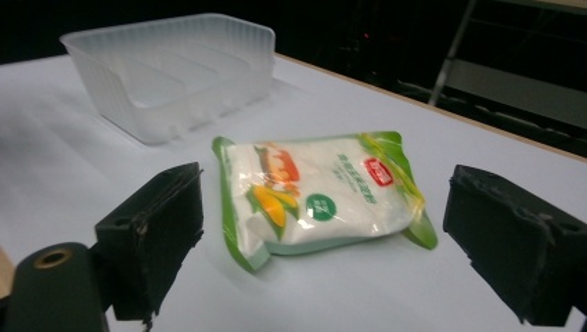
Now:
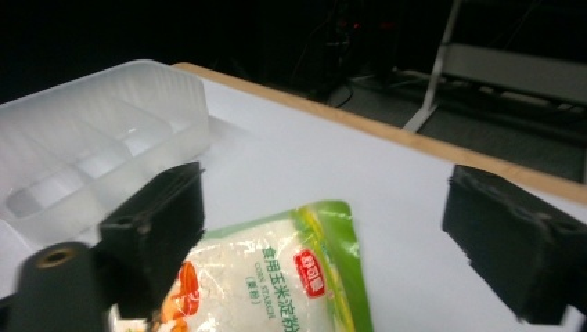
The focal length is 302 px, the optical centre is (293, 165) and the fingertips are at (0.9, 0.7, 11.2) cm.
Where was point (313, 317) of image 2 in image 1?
[385, 197]
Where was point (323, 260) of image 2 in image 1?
[389, 165]
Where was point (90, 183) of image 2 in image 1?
[185, 97]
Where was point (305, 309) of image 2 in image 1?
[378, 191]
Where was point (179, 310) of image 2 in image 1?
[286, 177]
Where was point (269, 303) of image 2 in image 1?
[351, 184]
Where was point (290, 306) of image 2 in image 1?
[366, 188]
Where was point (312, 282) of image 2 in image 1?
[380, 178]
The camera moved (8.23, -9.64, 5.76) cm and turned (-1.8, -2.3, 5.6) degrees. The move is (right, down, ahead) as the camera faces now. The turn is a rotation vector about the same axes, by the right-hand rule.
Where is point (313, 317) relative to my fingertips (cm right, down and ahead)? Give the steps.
Match in image 1: (385, 197)
Lens distortion: small
Without the rotation = (385, 197) rotated by (1.8, 2.3, -5.6) degrees = (400, 178)
Shift in y = 178 - 317 = -139 px
Pixels from centre = 178 - 165 = 13 px
Depth = (focal length * move down - pixels from centre * move ahead) / shift = (302 * (-9.64) - 13 * 5.76) / (-139) = (-2911.28 - 74.88) / (-139) = -2986.16 / (-139) = 21.5 cm
Right of the camera = (x - centre x) * depth / focal length = (313 - 293) * 21.5 / 302 = 1.4 cm
Down from the camera = (y - centre y) * depth / focal length = (317 - 165) * 21.5 / 302 = 10.8 cm
Offset = (right, down, depth) - fingertips = (1.4, 10.8, 21.5) - (0.9, 0.7, 11.2) = (0.5, 10.1, 10.3) cm
Between the fingers? no
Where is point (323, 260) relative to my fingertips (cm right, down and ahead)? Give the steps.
Match in image 1: (389, 165)
Lens distortion: small
Without the rotation = (389, 165) rotated by (1.8, 2.3, -5.6) degrees = (402, 145)
Shift in y = 145 - 260 = -115 px
Pixels from centre = 145 - 165 = -20 px
Depth = (focal length * move down - pixels from centre * move ahead) / shift = (302 * (-9.64) - (-20) * 5.76) / (-115) = (-2911.28 - (-115.2)) / (-115) = -2796.08 / (-115) = 24.3 cm
Right of the camera = (x - centre x) * depth / focal length = (323 - 293) * 24.3 / 302 = 2.4 cm
Down from the camera = (y - centre y) * depth / focal length = (260 - 165) * 24.3 / 302 = 7.6 cm
Offset = (right, down, depth) - fingertips = (2.4, 7.6, 24.3) - (0.9, 0.7, 11.2) = (1.5, 6.9, 13.1) cm
Between the fingers? no
